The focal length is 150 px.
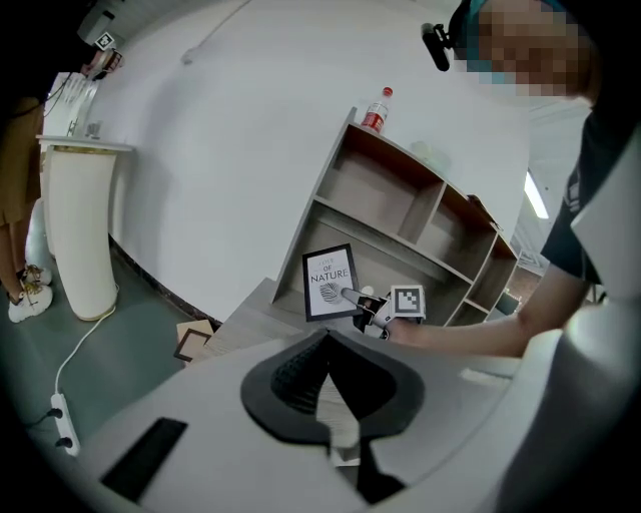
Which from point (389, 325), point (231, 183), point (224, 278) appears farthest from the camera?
point (224, 278)

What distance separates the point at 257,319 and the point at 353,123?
1.844 feet

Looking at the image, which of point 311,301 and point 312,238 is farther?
point 312,238

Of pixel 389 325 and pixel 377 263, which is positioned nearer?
pixel 389 325

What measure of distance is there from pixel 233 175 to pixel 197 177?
18.1 centimetres

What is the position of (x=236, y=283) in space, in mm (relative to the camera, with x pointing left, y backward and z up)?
(355, -577, -116)

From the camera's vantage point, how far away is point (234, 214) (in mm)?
504

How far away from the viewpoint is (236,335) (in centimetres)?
29.4

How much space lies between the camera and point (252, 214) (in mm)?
502

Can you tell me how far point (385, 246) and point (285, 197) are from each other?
380 millimetres

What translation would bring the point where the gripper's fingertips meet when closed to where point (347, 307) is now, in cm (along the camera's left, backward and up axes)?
(-5.4, -25.3, -7.6)

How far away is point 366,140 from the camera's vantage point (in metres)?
0.348

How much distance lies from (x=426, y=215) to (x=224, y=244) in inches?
27.68

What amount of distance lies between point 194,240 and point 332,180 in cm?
61.2

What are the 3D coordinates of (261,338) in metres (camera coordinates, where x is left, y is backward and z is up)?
(0.143, -0.319, -0.197)

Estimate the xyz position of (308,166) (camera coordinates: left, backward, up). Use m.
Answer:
(0.043, -0.453, 0.291)

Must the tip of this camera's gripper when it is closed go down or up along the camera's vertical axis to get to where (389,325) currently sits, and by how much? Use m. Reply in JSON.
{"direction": "down", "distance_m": 0.095}

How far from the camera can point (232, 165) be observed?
1.494 ft

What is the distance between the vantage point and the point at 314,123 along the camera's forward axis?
41.2cm

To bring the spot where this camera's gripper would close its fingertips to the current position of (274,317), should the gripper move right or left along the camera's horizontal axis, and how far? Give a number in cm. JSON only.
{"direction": "left", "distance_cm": 14.3}

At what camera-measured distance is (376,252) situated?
0.525m

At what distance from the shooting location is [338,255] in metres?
0.432

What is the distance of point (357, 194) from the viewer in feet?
1.564

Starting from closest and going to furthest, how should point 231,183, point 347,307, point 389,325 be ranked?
1. point 389,325
2. point 347,307
3. point 231,183

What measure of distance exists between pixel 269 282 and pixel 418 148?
667mm

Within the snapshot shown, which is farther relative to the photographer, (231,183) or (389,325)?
(231,183)

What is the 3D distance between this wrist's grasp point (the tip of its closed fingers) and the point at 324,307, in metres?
0.287
